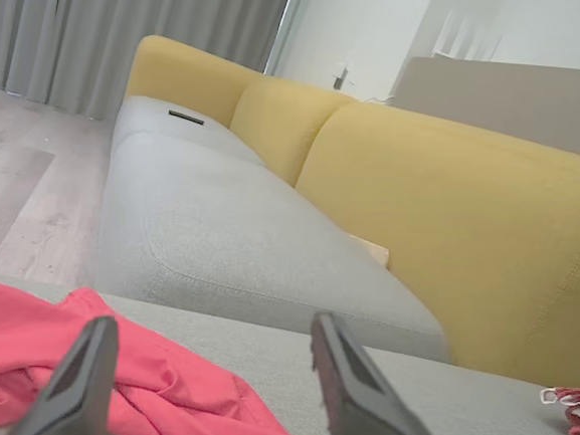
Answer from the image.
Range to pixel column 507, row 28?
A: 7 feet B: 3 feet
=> A: 7 feet
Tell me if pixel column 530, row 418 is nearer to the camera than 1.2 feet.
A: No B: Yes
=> A: No
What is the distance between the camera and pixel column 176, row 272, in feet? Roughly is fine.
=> 2 feet.
